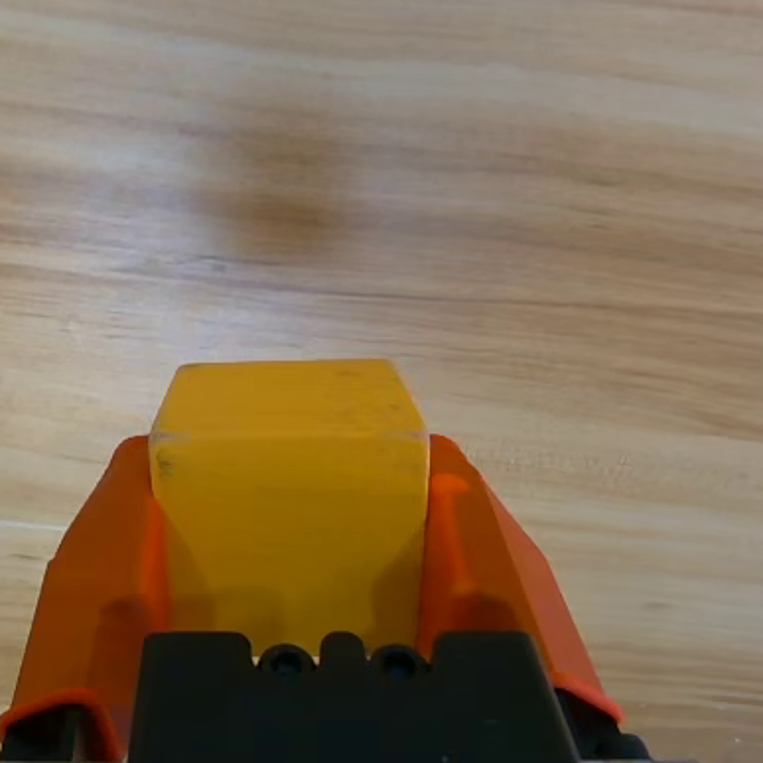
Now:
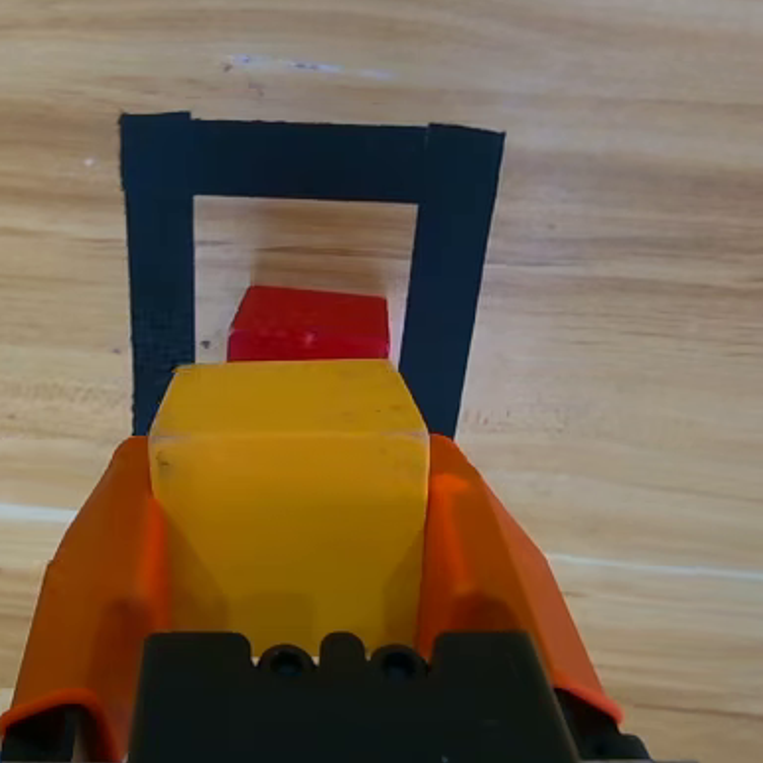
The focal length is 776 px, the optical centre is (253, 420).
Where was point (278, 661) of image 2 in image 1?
on the gripper
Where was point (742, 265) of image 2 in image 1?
[96, 255]
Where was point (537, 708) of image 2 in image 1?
on the gripper
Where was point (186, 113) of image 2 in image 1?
out of view
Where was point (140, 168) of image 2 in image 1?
out of view
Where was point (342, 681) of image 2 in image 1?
on the gripper
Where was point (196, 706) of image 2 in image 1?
on the gripper
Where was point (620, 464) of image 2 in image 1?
[38, 436]
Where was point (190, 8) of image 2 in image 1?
out of view
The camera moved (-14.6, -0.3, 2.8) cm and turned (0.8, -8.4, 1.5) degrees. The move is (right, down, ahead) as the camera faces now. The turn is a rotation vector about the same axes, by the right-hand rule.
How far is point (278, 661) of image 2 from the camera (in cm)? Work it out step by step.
In image 1: it moves with the camera, so can't triangulate
Depth ≈ 8.4 cm
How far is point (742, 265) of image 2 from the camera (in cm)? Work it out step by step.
In image 1: (96, 255)
Lens distortion: small
Without the rotation = (96, 255) rotated by (-0.8, 8.4, -1.5) degrees = (208, 272)
Shift in x = 208 − 742 = -534 px
Pixels from centre = 208 − 253 = -45 px
Depth = (focal length × move right − pixels from centre × move ahead) ÷ shift = (776 × (-14.6) − (-45) × 2.8) ÷ (-534) = (-11329.6 − (-126)) ÷ (-534) = -11203.6 ÷ (-534) = 21.0 cm
